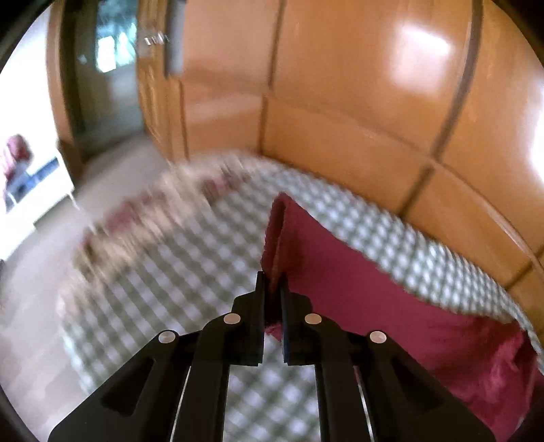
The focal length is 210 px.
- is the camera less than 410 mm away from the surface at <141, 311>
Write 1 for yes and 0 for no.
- 1
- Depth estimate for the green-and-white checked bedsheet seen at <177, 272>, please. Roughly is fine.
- 230 mm
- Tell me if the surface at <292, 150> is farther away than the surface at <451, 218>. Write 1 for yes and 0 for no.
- 1
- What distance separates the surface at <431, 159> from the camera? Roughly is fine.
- 307 mm
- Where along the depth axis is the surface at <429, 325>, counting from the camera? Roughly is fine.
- 210 mm
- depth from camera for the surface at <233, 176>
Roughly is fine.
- 353 mm
